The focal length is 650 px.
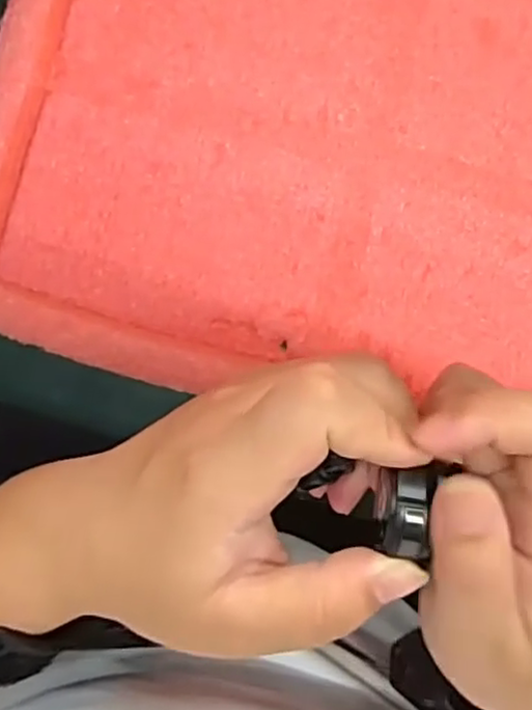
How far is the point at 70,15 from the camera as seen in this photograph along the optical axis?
308 millimetres

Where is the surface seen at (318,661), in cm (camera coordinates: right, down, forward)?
(2.8, 13.1, 33.2)

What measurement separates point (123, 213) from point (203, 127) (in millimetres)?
57

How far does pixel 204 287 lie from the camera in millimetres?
324

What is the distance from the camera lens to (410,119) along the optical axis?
30.4 cm

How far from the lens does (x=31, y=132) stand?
0.317 m

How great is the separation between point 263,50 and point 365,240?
0.108m

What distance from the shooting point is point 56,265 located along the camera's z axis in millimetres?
330

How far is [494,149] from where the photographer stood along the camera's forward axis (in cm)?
30.3

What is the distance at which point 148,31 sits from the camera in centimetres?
30.6

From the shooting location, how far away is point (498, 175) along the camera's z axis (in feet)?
1.003

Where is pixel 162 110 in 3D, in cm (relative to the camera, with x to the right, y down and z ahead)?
(-5.0, -12.3, 31.3)

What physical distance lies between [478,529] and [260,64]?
0.236 m

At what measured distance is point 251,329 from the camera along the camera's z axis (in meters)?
0.327

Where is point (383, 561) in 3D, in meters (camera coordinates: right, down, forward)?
(0.034, 0.052, 0.191)

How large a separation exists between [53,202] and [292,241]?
0.386 ft
